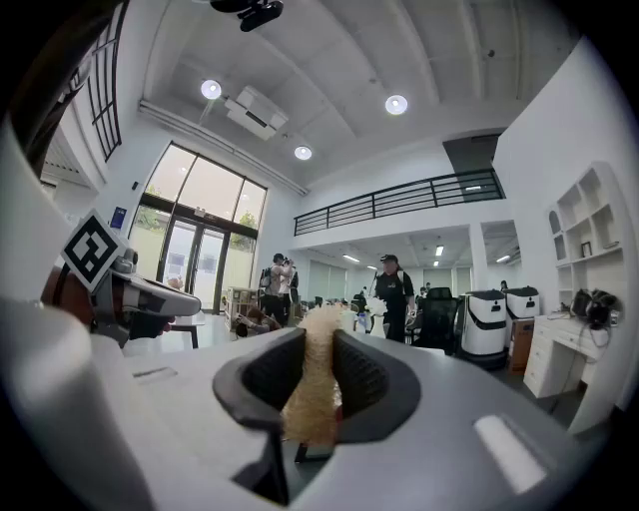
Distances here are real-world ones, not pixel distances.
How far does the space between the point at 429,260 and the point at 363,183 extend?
12.125ft

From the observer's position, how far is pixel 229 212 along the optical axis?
3.940 metres

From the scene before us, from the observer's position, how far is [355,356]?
76 mm

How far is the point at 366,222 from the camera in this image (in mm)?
3691

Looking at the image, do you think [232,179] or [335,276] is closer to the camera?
[232,179]

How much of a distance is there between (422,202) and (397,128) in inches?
91.71

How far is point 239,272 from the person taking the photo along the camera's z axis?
13.354ft

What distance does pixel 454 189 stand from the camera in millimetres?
2551

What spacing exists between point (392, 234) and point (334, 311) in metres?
3.542

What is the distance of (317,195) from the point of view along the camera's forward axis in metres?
5.134

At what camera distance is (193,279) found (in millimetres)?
3099

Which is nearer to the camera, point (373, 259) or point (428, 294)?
point (428, 294)

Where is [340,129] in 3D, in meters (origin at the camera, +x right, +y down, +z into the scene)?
(0.564, -3.654, 3.615)

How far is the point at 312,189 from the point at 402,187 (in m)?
3.256

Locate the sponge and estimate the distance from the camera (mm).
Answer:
[319,380], 95 mm

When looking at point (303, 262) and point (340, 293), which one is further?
point (340, 293)

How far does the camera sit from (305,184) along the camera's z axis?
549.1 centimetres

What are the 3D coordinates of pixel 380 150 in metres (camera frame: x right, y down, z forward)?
(1.705, -3.002, 3.649)
